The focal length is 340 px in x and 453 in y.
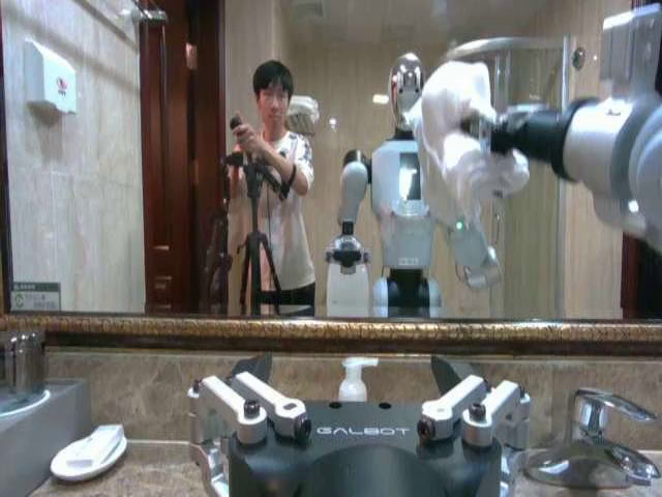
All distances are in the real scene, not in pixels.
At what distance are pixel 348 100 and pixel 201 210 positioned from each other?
149.1 cm

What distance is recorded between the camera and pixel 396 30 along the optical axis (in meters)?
2.635

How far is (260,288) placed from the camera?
151.3cm

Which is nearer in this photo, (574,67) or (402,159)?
(402,159)

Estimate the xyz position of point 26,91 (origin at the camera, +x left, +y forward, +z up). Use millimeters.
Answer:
(709, 767, 278)

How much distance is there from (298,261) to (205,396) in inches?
54.39

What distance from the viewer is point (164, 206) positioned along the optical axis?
184.3 cm

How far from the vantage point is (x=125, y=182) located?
107.6 cm

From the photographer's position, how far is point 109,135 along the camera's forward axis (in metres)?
1.007

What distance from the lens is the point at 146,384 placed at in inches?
23.32

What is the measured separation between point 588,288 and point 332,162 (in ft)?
6.034

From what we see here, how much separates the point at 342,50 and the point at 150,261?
2.176m

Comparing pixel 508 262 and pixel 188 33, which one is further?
pixel 508 262

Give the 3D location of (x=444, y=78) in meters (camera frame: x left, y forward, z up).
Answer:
(-0.162, 0.490, 0.193)

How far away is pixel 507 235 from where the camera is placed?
101.05 inches

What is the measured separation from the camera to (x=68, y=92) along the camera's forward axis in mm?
830

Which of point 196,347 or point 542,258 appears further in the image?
point 542,258
